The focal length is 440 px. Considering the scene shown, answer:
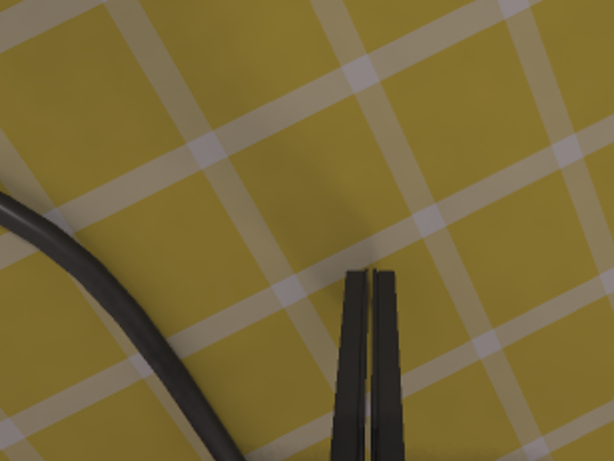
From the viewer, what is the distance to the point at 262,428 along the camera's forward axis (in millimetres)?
101

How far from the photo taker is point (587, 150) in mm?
82

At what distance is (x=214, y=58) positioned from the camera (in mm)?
80

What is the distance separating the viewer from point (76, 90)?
83 millimetres

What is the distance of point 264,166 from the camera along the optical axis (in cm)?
8.5

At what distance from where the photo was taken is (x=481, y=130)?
82 millimetres

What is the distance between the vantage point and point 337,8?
77 millimetres

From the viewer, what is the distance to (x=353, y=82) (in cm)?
8.0
